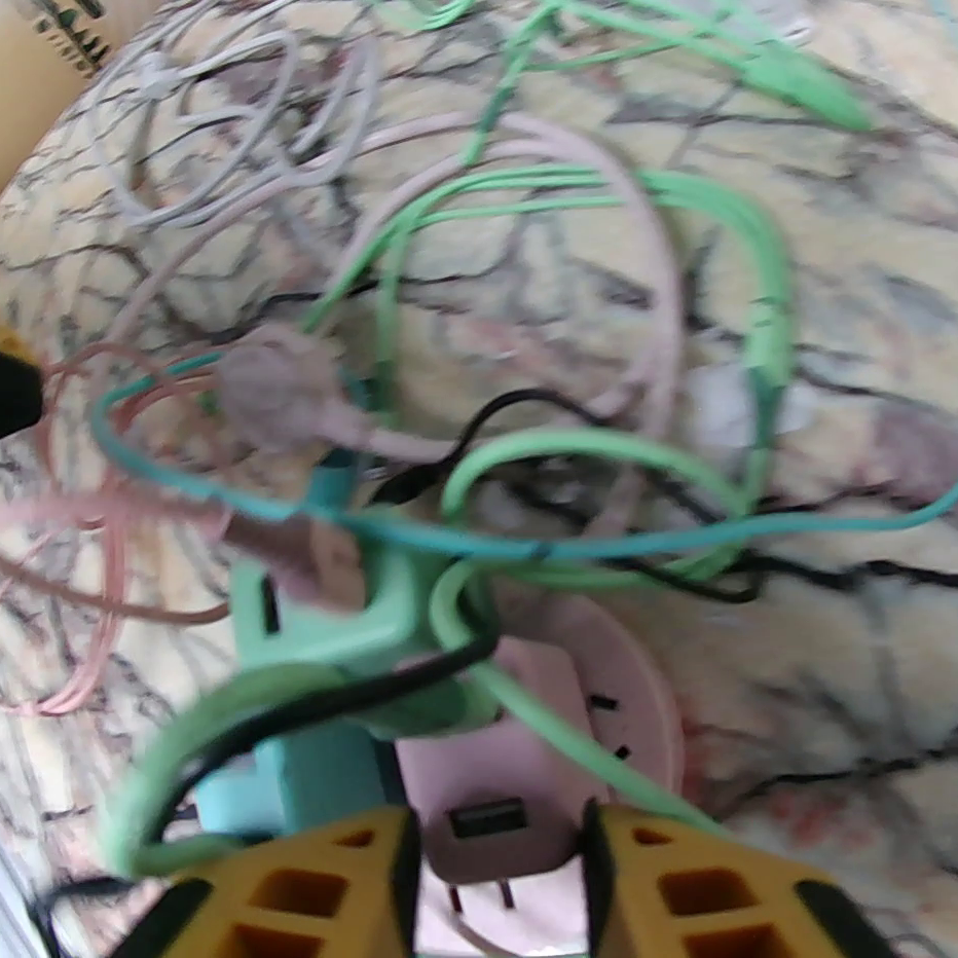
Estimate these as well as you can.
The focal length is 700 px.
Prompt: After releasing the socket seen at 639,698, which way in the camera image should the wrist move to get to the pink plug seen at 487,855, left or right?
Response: Left.

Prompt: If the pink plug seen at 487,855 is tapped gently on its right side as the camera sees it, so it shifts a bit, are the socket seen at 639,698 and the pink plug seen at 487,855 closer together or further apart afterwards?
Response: Further apart.

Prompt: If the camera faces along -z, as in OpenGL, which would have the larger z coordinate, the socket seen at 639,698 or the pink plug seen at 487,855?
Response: The pink plug.

